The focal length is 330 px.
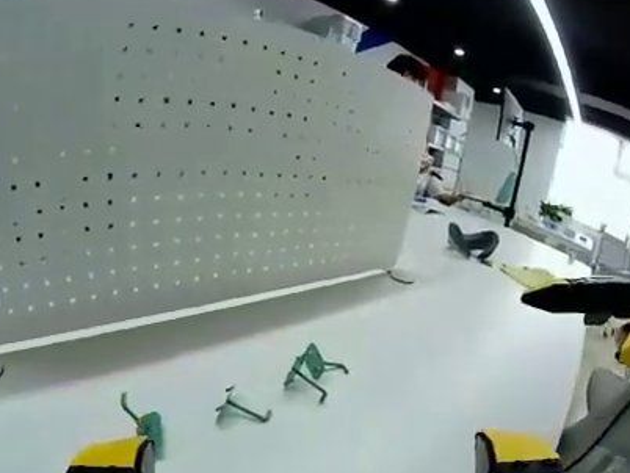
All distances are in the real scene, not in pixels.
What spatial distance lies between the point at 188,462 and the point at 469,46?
5.08 meters

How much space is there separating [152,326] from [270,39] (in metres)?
0.36

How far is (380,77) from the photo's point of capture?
1.530ft

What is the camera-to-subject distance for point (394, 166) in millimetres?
562

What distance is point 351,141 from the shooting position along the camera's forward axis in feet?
1.56

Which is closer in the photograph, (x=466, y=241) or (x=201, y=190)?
(x=201, y=190)

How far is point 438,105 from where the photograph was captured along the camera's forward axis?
3.93 m

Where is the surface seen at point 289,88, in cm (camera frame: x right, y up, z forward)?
(-3.0, 18.2, 37.7)

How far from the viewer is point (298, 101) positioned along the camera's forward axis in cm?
39.2

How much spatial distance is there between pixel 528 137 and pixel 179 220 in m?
2.26

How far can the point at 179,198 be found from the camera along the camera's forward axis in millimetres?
338

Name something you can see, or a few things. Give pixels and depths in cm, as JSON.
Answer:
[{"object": "pegboard", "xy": [176, 168], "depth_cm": 32.3}]

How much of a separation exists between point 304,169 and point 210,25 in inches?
8.81

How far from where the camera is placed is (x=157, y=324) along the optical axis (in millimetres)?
355

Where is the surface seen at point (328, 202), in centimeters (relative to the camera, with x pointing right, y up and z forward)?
(1.9, 5.0, 48.6)

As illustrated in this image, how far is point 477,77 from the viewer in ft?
15.04

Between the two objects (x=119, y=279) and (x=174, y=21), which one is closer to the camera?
(x=174, y=21)

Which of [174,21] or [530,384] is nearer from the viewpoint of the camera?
[174,21]
